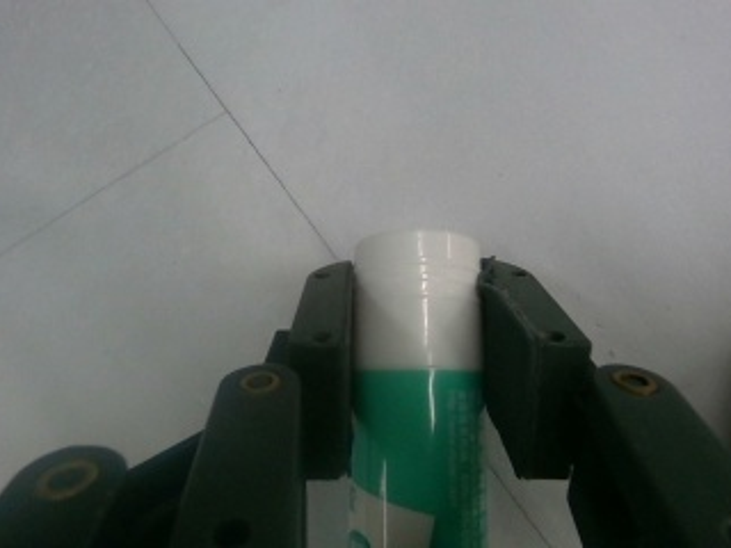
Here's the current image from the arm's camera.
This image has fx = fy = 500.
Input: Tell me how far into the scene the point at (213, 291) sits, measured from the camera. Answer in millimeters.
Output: It's roughly 114mm from the lens.
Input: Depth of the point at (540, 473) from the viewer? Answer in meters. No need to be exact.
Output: The depth is 0.07m.
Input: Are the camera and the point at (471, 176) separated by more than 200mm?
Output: No
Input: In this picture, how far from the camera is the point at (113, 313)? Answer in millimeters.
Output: Roughly 113mm.
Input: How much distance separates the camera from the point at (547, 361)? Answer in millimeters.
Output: Depth: 67mm.
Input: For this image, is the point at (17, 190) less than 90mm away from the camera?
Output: No
